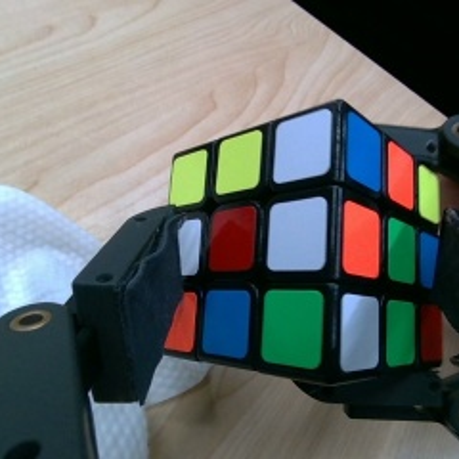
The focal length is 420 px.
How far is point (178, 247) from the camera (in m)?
0.10
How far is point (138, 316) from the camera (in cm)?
7.4
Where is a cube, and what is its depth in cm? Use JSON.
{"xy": [305, 197], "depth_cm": 9.5}
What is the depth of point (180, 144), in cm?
24.7
